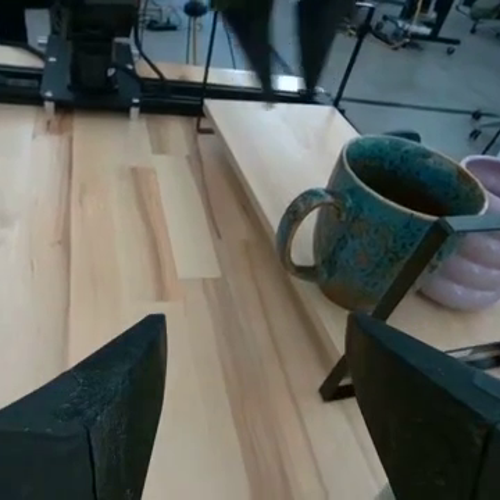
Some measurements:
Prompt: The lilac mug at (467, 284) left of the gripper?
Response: No.

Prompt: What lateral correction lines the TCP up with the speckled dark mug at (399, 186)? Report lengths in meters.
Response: Right: 0.13 meters.

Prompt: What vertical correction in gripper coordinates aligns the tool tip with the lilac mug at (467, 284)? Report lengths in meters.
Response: Down: 0.09 meters.

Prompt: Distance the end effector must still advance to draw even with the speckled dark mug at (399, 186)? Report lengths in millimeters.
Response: 247 millimeters.

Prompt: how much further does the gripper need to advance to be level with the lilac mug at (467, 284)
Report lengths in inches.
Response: 9 inches.

